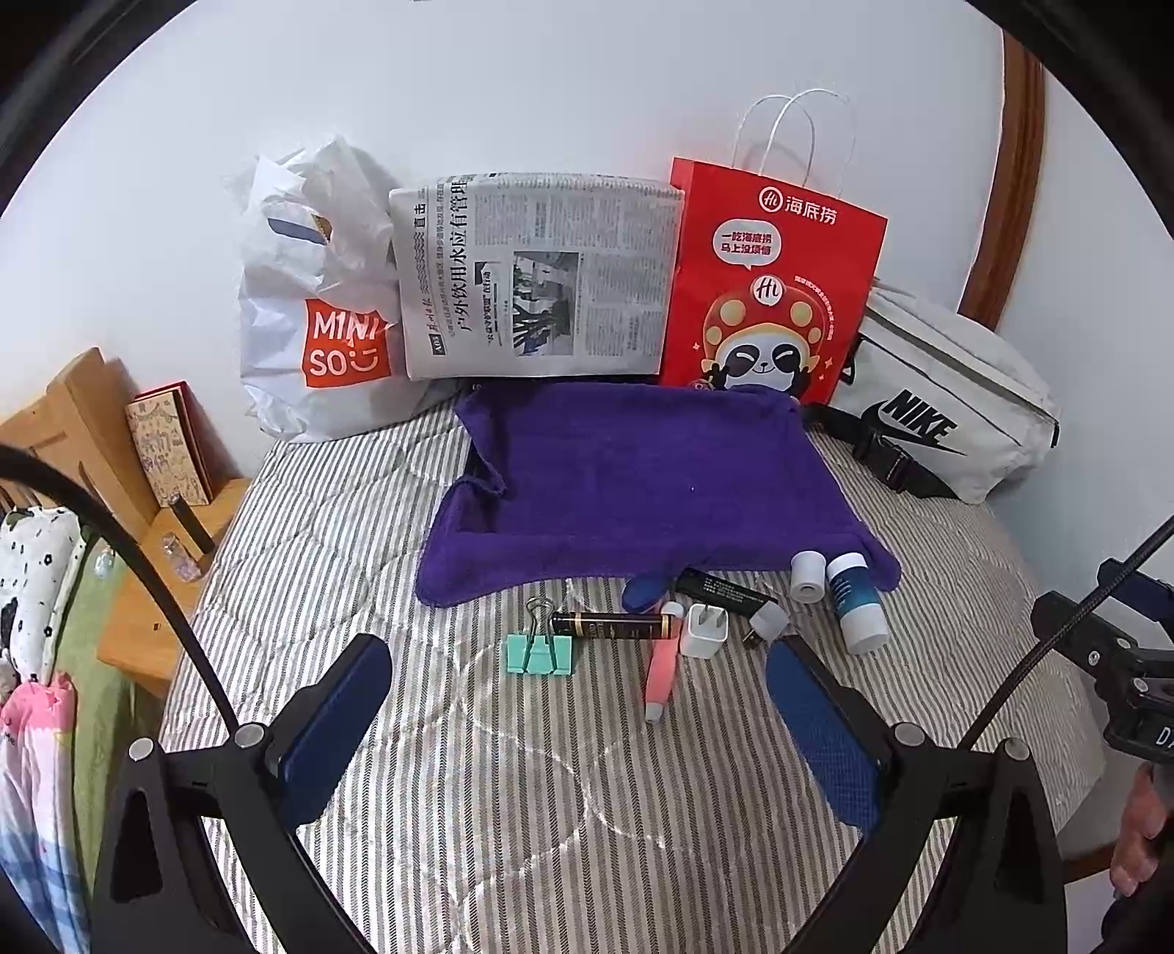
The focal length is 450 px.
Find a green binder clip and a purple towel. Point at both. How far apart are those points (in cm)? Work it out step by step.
Green binder clip: at (536, 654), depth ~ 27.5 cm
Purple towel: at (585, 478), depth ~ 39.5 cm
Difference across the image ~ 12.3 cm
Depth difference = 39.5 - 27.5 = 12.0 cm
Straight-line distance = sqrt(difference across the image**2 + depth difference**2) = sqrt(12.3**2 + 12.0**2) = 17.2 cm
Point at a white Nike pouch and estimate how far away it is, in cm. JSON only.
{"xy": [935, 392], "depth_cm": 38.4}
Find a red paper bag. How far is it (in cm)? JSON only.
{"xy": [776, 263], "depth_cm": 37.3}
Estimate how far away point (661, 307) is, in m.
0.410
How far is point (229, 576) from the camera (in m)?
0.303
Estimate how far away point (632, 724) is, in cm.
25.4
